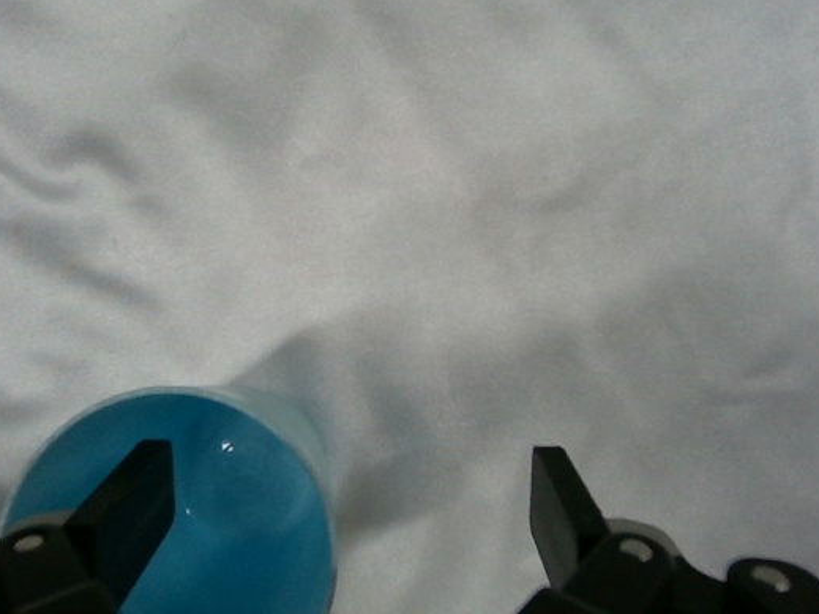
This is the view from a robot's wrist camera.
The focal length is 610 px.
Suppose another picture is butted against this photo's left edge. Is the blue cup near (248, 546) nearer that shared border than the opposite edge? Yes.
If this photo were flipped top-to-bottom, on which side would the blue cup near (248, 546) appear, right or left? Left.
